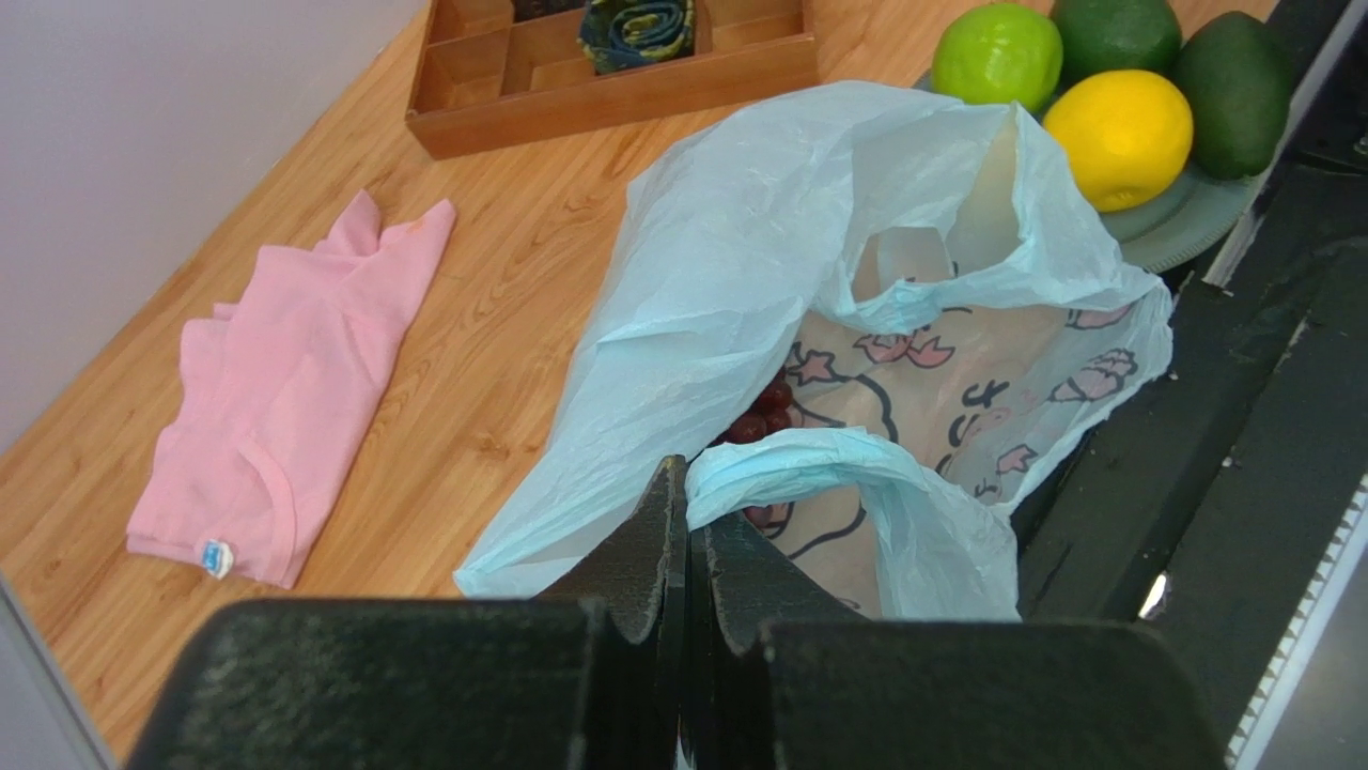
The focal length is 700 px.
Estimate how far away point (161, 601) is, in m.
0.52
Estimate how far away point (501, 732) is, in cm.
3.1
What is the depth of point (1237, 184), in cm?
41.0
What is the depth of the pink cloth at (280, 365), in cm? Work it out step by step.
Real span: about 30.2 cm
Edge pixels: (197, 563), (349, 204)
Apparent span = sqrt((349 - 197)^2 + (563 - 204)^2) = 390 px
Depth = focal length * real span / apparent span = 700 * 30.2 / 390 = 54.2 cm
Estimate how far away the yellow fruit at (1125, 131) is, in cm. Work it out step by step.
Real span: about 7.7 cm
Edge pixels: (1094, 76), (1160, 192)
Apparent span = sqrt((1160 - 1094)^2 + (192 - 76)^2) = 133 px
Depth = focal length * real span / apparent span = 700 * 7.7 / 133 = 40.5 cm
